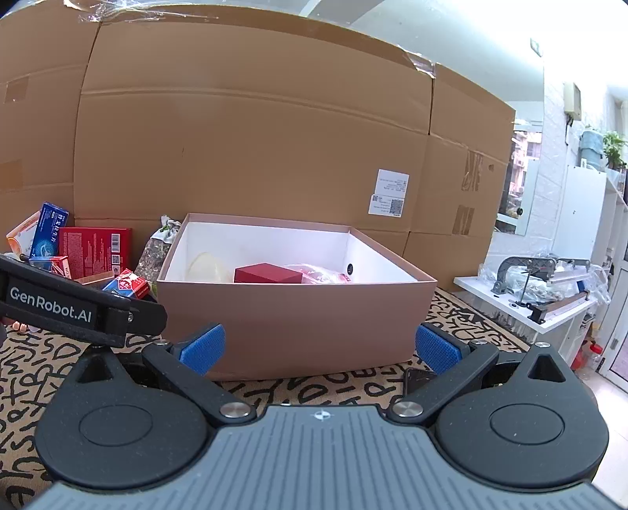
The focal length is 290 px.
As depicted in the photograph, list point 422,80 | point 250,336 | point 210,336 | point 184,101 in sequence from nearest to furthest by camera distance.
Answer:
point 210,336
point 250,336
point 184,101
point 422,80

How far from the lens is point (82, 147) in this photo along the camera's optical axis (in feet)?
1.15

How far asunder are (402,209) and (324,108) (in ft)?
0.87

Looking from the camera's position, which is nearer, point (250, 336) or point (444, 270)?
point (250, 336)

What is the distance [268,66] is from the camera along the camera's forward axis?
1.357ft

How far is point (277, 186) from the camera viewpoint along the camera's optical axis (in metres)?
0.50

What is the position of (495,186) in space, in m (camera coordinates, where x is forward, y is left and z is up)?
(0.694, -0.476, 0.188)

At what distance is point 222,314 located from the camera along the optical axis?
0.832 feet

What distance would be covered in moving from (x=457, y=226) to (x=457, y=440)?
28.20 inches

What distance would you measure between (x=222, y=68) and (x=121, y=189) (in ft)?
0.86

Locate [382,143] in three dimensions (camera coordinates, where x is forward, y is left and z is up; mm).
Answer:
(529, -114, 213)

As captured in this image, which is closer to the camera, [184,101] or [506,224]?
[184,101]

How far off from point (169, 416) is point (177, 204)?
0.46 m

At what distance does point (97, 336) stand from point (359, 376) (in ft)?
0.98

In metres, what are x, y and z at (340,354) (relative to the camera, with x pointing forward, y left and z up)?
(0.317, -0.020, -0.112)

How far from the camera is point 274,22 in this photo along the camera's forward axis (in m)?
0.39

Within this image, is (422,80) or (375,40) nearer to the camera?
(375,40)

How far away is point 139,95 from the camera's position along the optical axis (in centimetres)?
35.8

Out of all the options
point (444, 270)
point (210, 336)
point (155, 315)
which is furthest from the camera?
point (444, 270)

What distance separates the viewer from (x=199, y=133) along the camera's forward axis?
16.47 inches

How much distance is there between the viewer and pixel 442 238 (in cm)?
67.4

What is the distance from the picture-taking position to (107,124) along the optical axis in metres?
0.35

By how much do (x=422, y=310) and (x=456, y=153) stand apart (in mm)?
440
